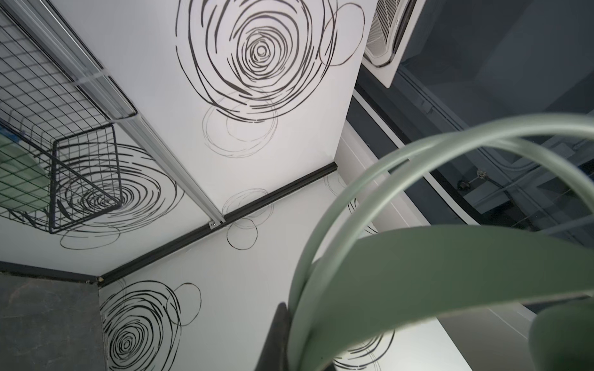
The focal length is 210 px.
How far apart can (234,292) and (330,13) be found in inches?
30.66

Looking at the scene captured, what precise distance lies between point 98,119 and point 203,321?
0.621 meters

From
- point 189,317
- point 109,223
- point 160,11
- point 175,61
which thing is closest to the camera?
point 160,11

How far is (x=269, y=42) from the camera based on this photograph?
16.19 inches

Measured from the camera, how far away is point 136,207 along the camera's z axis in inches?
22.68

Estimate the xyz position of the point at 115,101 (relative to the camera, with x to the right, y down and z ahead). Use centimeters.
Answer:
(-28.1, -12.1, 33.2)

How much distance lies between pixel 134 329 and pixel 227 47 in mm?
829

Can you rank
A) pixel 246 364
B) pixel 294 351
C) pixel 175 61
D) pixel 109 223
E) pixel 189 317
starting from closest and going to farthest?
pixel 294 351
pixel 175 61
pixel 109 223
pixel 246 364
pixel 189 317

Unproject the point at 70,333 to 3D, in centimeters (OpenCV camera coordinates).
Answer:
(-57.8, 35.2, 53.5)

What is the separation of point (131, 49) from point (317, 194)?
2.323ft

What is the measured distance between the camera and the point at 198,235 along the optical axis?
79.6 centimetres

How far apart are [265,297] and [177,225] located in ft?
1.248

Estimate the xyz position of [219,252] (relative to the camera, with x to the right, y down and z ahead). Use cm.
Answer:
(-28.7, 23.4, 79.1)

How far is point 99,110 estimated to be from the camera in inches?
13.09

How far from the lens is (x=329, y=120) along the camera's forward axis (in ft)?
2.272

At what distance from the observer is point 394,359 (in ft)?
2.128

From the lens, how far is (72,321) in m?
0.552

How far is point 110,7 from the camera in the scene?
282 millimetres

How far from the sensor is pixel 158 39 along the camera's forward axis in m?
0.329

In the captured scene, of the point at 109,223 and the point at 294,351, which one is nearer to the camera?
the point at 294,351

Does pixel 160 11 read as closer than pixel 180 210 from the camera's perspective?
Yes

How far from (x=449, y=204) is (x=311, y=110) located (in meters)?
1.722

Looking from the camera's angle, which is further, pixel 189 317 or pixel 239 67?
pixel 189 317
